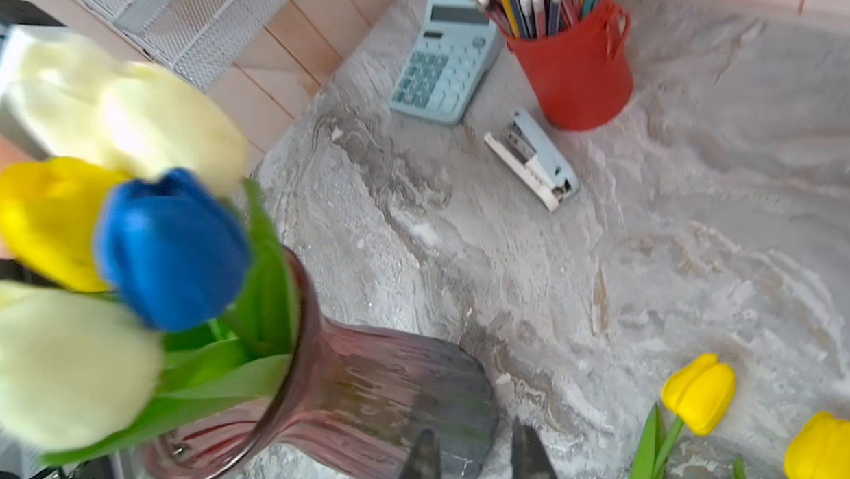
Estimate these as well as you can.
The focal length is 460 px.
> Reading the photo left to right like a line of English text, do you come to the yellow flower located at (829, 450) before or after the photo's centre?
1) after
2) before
1
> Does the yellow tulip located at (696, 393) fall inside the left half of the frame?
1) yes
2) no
2
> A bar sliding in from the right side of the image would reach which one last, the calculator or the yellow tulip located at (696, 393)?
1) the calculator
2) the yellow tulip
1
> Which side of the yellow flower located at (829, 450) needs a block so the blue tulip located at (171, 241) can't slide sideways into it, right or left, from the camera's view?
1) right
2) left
2
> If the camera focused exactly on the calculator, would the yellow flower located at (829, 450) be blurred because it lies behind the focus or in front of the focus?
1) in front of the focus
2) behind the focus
1
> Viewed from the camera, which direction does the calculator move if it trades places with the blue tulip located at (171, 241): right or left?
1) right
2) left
2
